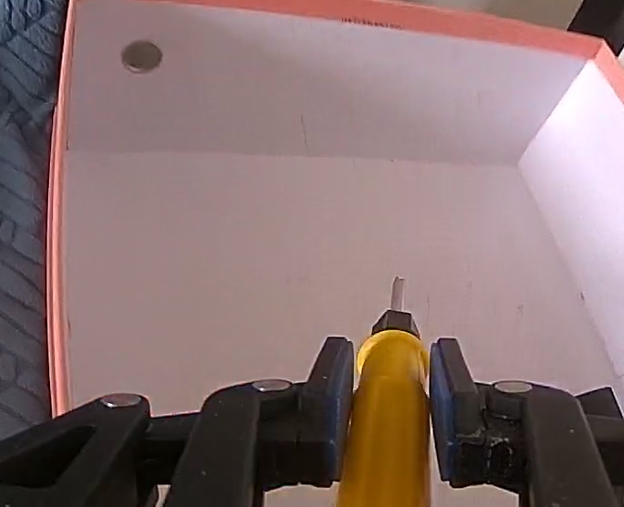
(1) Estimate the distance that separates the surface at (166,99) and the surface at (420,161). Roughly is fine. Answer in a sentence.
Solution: Between the surface at (166,99) and the surface at (420,161), the distance is 0.17 metres.
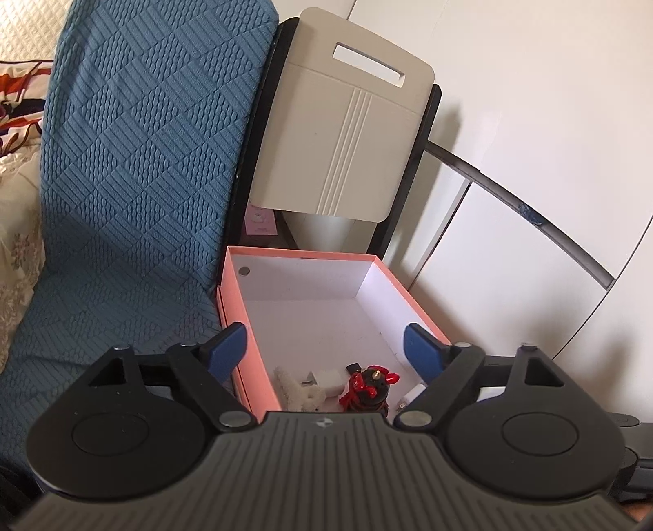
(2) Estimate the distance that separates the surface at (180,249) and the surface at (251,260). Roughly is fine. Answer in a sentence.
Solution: Between the surface at (180,249) and the surface at (251,260), the distance is 0.13 metres.
